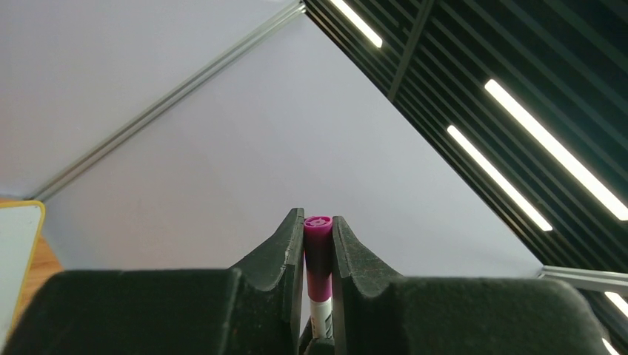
| less depth (point x=437, y=120 vs point x=532, y=77) | Point x=532, y=77. |
| the dark slatted ceiling at x=536, y=87 depth from viewpoint | 2.0 m. |
| shallower of point x=231, y=44 and point x=380, y=50 | Point x=231, y=44. |
